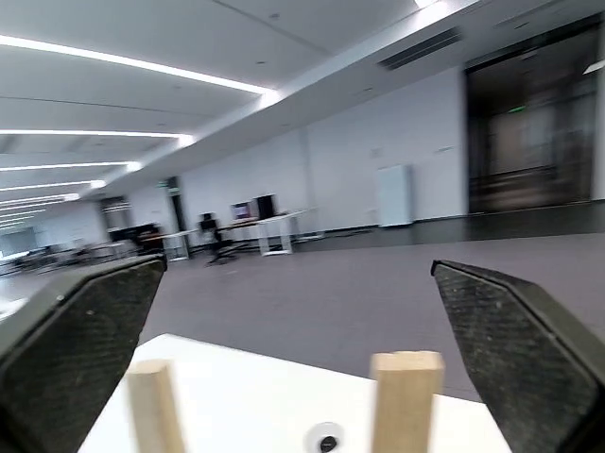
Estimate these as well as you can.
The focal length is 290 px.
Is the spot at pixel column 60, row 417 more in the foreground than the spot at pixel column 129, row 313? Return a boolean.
true
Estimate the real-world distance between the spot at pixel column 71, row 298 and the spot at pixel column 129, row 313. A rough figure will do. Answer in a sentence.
The distance is about 2 centimeters.
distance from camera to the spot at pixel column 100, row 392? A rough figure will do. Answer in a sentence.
It's 7 centimeters away.
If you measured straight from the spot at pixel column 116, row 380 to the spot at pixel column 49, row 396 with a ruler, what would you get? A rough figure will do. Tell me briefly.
2 centimeters
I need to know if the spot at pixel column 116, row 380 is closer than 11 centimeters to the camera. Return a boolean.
true
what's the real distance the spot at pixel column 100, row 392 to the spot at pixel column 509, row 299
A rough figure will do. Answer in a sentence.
I get 10 centimeters.
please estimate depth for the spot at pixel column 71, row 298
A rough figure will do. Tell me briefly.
6 centimeters from the camera.
